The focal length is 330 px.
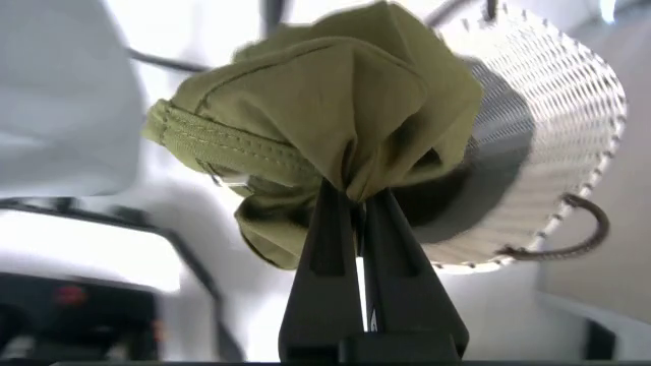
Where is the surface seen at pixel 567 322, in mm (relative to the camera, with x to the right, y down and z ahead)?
(784, 446, 1030)

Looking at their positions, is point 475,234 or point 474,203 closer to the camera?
point 475,234

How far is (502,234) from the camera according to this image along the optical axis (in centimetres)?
50.5

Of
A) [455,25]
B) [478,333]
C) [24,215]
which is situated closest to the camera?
[455,25]

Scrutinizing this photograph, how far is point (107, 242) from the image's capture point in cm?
54.7

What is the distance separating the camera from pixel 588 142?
1.745ft

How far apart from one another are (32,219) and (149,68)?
0.408 meters

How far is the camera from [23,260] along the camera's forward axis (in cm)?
51.8

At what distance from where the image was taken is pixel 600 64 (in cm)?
49.4

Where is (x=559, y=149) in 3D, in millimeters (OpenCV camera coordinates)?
(424, -60, 576)

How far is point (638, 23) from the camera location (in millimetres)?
893

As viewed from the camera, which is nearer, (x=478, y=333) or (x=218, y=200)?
(x=218, y=200)

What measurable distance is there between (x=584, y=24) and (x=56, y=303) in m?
1.503

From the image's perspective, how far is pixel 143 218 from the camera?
2.491ft

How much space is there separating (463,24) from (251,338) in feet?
2.639

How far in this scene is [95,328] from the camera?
1.817ft

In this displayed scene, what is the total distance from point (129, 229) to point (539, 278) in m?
1.124

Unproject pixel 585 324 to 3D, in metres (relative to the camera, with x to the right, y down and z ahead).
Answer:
(0.853, 0.458, 1.043)

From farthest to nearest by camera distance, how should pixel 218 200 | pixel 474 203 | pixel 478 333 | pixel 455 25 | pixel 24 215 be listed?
pixel 478 333, pixel 218 200, pixel 474 203, pixel 24 215, pixel 455 25

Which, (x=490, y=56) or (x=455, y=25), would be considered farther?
(x=490, y=56)

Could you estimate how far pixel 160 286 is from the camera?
22.47 inches

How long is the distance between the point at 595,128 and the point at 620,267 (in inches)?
20.27

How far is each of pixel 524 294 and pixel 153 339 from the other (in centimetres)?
101.7
